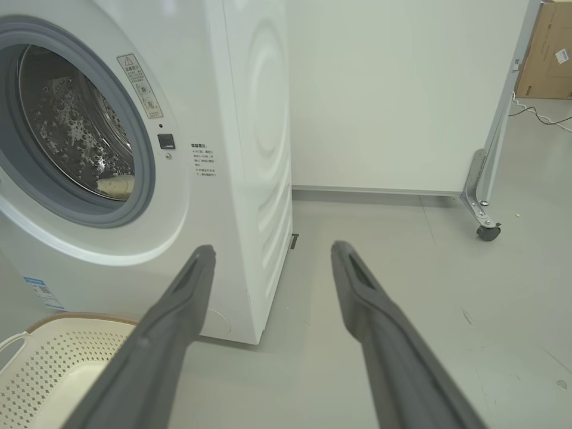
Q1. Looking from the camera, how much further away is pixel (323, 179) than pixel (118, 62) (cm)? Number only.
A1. 73.3

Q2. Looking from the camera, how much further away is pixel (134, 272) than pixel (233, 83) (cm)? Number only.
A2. 18.8

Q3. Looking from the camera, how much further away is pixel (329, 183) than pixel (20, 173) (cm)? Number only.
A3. 59.6

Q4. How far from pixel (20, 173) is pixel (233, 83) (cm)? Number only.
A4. 44.3

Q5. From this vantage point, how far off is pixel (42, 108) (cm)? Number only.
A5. 56.9

